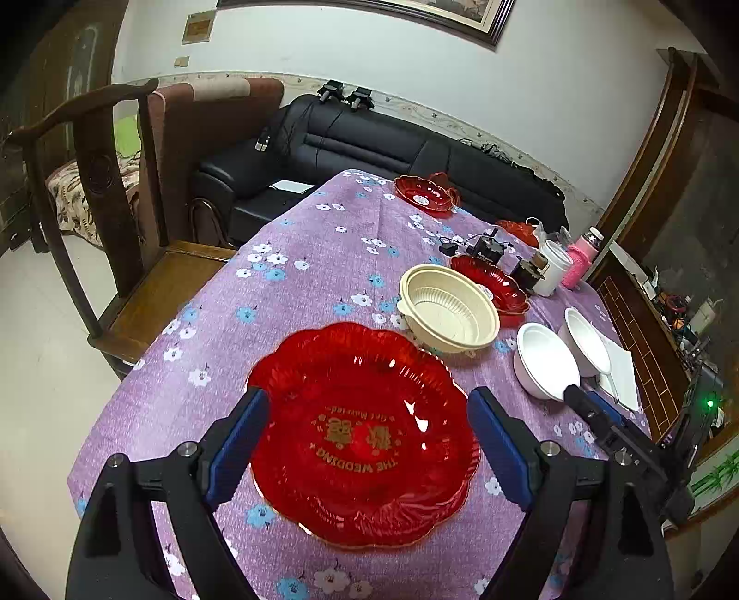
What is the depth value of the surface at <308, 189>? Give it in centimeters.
132.3cm
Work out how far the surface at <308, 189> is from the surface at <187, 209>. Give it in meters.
0.632m
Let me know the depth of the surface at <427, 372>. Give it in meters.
0.274m
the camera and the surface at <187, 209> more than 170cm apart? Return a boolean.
False
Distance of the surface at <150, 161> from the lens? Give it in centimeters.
49.9cm
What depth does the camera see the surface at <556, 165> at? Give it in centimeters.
136.9cm
